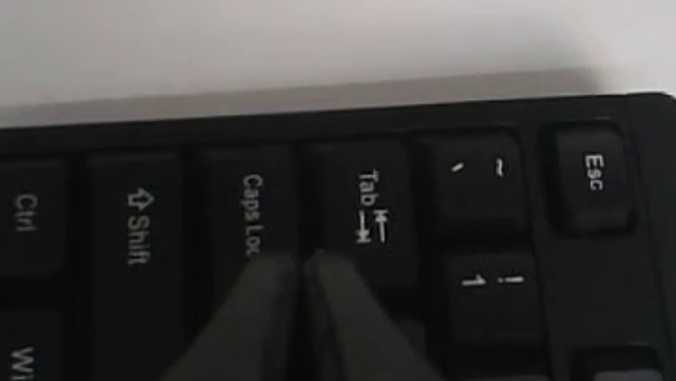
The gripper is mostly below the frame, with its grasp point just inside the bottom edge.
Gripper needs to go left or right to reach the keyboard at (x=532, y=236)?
right

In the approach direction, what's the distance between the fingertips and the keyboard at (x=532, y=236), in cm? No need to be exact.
3

